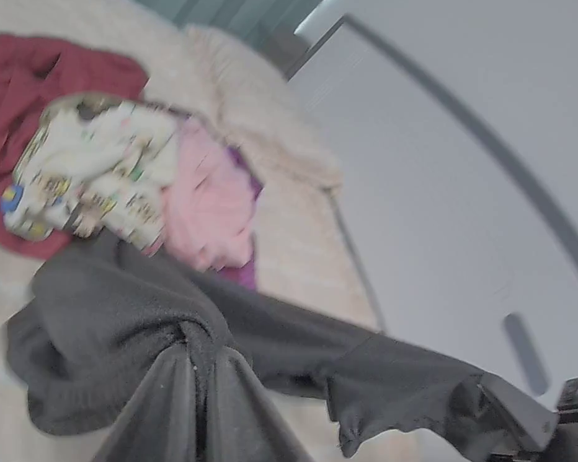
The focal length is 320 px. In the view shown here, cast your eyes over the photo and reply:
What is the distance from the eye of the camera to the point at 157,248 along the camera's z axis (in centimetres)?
33.6

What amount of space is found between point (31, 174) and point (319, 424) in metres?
0.492

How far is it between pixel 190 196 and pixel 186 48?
0.759 metres

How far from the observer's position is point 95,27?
0.568 meters

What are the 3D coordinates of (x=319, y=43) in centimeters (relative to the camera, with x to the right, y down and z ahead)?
(15.9, -76.8, 122.9)

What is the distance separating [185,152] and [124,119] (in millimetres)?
92

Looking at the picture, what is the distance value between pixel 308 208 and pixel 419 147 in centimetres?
32.9

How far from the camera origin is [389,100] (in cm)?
92.0

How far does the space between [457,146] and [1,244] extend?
2.919ft

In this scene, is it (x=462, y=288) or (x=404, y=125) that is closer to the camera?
(x=462, y=288)

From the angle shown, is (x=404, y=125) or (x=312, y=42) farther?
(x=312, y=42)

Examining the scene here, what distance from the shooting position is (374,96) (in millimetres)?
962

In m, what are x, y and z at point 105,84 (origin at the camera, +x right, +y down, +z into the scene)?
(-0.251, -0.207, 0.371)

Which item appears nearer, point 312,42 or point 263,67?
point 263,67

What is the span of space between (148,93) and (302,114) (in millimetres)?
560

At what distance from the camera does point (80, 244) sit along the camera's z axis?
0.271 m

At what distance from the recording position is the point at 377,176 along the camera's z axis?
878 mm

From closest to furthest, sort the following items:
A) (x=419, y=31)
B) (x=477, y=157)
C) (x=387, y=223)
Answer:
(x=477, y=157)
(x=387, y=223)
(x=419, y=31)

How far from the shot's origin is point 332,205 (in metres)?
0.945

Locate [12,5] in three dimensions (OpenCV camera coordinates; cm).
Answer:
(-52.8, -45.1, 38.1)

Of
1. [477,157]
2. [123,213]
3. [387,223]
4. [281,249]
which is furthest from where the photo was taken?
[387,223]

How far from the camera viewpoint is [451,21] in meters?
0.861

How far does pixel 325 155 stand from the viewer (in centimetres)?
92.3
